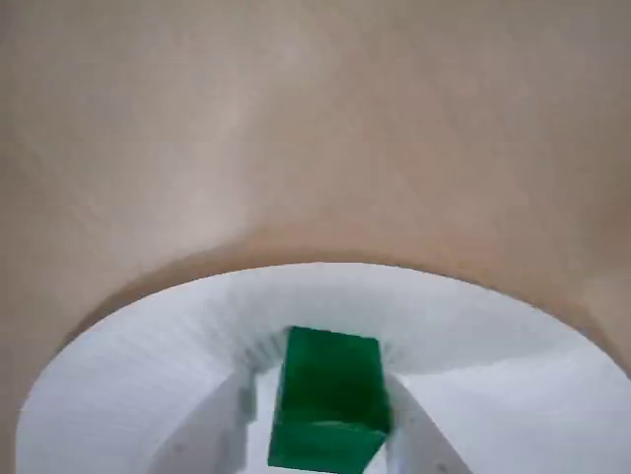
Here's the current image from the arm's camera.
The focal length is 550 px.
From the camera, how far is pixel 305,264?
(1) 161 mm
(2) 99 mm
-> (2) 99 mm
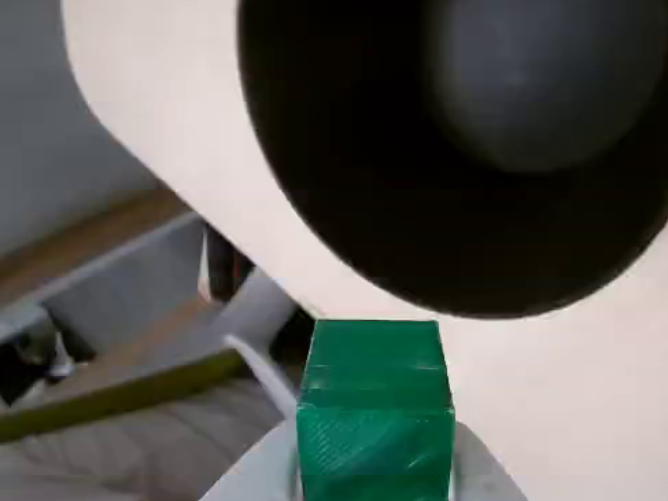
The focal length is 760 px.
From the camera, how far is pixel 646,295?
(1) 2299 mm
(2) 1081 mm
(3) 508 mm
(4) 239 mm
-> (4) 239 mm
